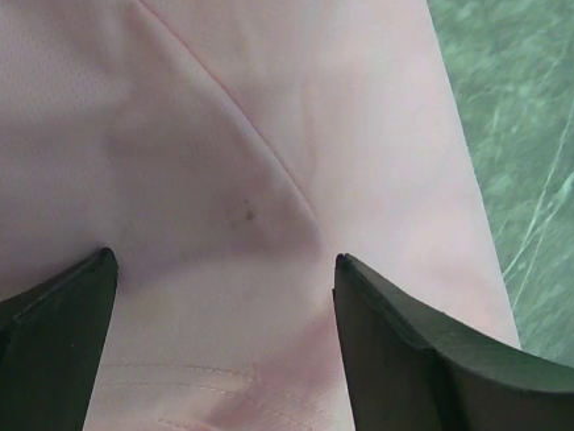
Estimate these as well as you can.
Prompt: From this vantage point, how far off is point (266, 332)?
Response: 17.6 centimetres.

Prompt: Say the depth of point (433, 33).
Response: 19.5 centimetres.

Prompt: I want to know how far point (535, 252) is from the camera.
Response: 33.2 centimetres.

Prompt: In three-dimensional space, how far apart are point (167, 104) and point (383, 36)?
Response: 8.2 centimetres.

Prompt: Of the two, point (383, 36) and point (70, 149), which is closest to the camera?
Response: Point (70, 149).

